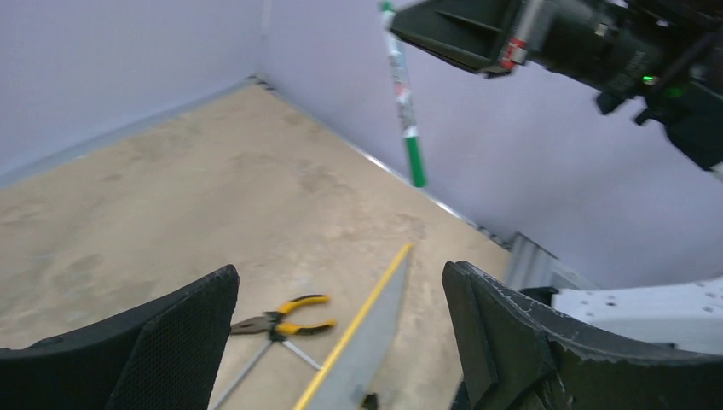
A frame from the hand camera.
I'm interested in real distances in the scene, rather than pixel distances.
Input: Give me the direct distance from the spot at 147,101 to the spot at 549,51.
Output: 71.2cm
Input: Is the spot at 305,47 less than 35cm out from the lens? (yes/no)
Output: No
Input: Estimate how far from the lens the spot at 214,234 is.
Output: 58.0cm
